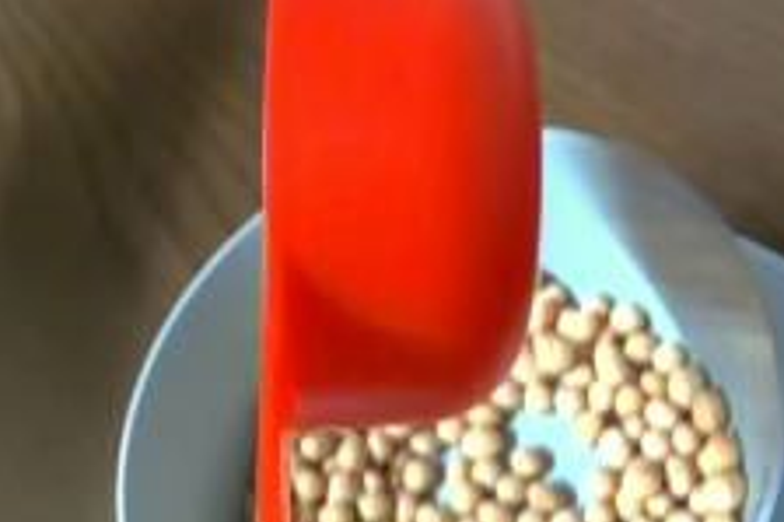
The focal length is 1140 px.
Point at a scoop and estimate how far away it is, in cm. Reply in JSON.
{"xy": [400, 61], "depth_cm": 11.8}
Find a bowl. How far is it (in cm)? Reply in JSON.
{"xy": [635, 243], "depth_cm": 21.0}
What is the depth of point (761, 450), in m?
0.175
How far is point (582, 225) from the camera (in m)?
0.222
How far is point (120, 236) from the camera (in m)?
0.384
